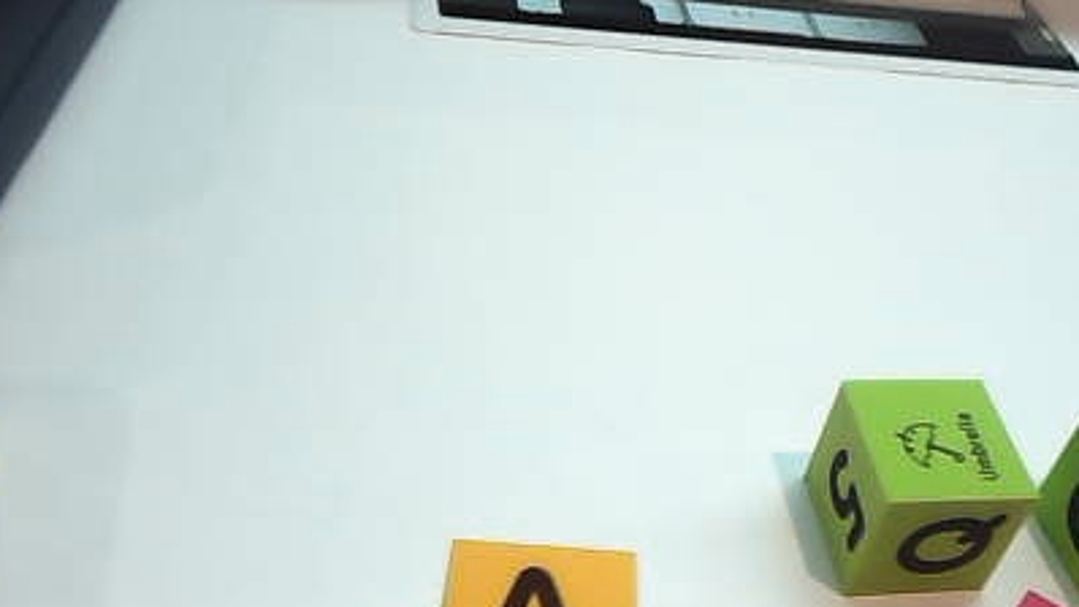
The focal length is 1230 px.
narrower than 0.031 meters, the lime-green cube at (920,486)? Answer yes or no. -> No
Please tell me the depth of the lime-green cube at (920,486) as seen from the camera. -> That's 37.7 centimeters.
